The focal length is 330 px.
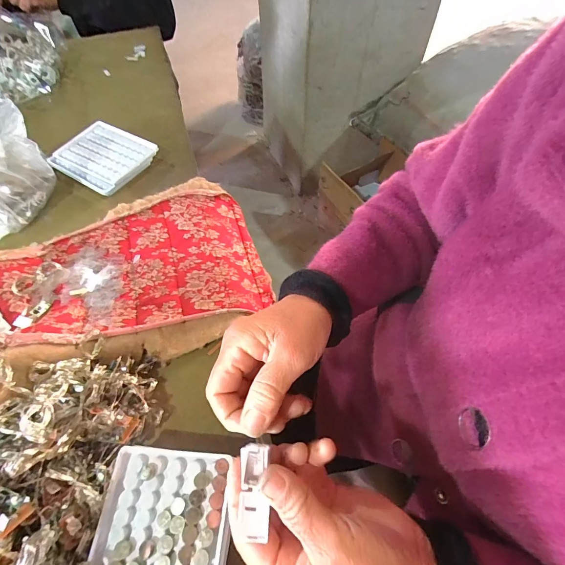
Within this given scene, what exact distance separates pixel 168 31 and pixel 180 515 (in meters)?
1.246

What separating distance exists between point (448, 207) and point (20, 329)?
0.422 metres

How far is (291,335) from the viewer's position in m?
0.237

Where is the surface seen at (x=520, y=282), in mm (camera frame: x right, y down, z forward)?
(153, 0, 210)

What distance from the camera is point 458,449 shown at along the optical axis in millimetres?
248

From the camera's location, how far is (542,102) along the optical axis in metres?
0.184

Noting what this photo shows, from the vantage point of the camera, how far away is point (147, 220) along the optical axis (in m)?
0.430

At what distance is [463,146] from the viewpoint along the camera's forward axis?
0.248 metres

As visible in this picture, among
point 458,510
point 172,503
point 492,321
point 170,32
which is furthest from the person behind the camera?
point 170,32

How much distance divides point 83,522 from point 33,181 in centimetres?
40.2

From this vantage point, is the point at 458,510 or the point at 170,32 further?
the point at 170,32

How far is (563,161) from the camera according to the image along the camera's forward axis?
15.5 centimetres

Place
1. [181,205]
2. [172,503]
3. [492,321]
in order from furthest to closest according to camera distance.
[181,205] → [172,503] → [492,321]

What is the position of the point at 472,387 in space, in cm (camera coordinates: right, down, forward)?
(14.4, 8.0, 24.7)

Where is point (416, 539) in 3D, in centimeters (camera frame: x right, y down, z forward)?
(8.8, 16.8, 21.3)

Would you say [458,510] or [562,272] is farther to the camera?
[458,510]

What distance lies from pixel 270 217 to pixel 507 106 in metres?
1.182

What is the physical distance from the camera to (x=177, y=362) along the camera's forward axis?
1.115 ft

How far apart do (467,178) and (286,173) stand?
1.294m

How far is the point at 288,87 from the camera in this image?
4.009 ft

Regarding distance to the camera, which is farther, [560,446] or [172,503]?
[172,503]

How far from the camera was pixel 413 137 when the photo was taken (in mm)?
1074

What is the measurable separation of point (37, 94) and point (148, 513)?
2.376 ft
